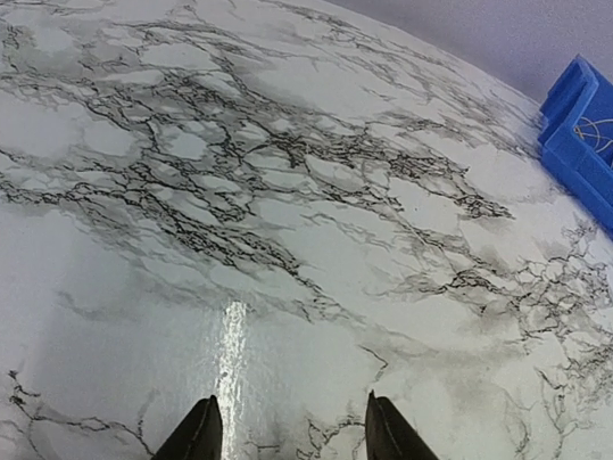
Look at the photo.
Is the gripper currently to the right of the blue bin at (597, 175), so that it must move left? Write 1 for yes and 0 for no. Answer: 0
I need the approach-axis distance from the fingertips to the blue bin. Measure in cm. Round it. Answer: 25
